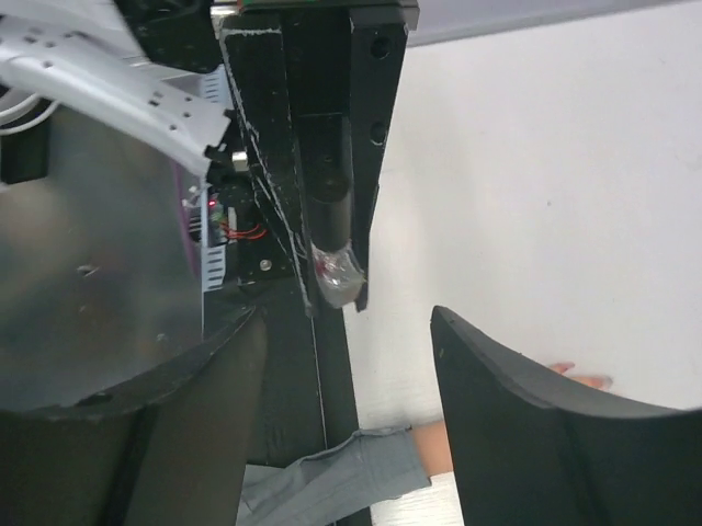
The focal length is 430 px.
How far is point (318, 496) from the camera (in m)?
0.376
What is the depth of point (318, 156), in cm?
20.9
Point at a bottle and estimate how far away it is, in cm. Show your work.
Location: (338, 273)
Edge pixels: (316, 278), (357, 264)
Span in the image = sqrt((357 - 316)^2 + (278 - 264)^2) = 43 px
Actual span ≈ 1.8 cm
Depth = focal length * actual span / span in the image = 430 * 1.8 / 43 = 18.0 cm
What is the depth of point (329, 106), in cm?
19.0
